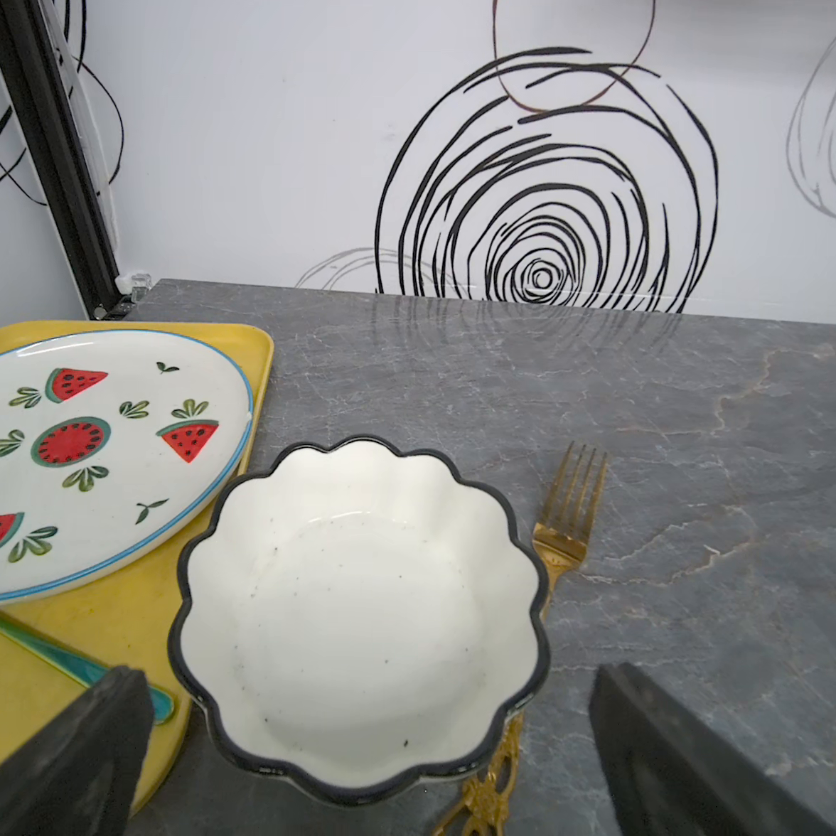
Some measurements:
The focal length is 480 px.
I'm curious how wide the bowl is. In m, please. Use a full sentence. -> The physical width of the bowl comes out to 0.130 m.
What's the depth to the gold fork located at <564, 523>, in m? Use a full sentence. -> The distance from the camera to the gold fork located at <564, 523> comes out to 0.258 m.
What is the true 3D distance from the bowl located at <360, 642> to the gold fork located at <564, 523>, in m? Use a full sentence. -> Measured point to point, the bowl located at <360, 642> and the gold fork located at <564, 523> are 0.129 m apart.
